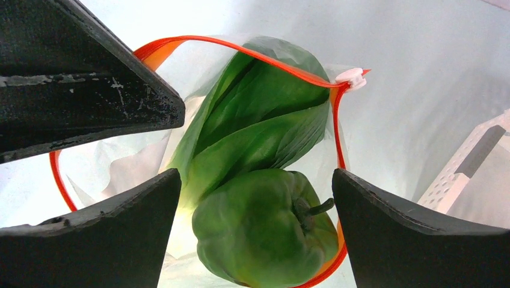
teleop check: sideways distance from claw to the green pepper at <264, 231>?
right 0.5 centimetres
How big is the sideways gap from the hand to the bag at <121, 160>, and which way?
1. left 18.8 centimetres
2. right 18.8 centimetres
1
How far does the arm still need to advance before the fingertips are even with the bag at <121, 160>?
1. 19.1 centimetres
2. 8.5 centimetres
3. 12.7 centimetres
4. 28.8 centimetres
3
